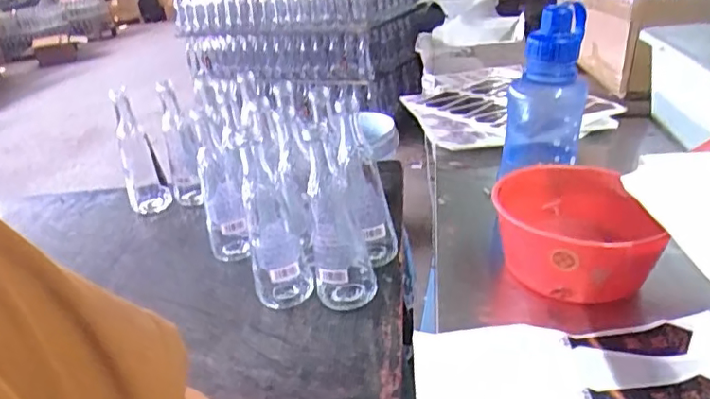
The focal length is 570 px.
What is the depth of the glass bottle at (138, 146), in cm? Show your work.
Edges: (109, 90), (162, 211)
True size ≈ 22.5 cm
Size in the image = √((162 − 109)² + (211 − 90)²) = 132 px
Depth = focal length × true size ÷ size in the image = 570 × 22.5 ÷ 132 = 97.2 cm
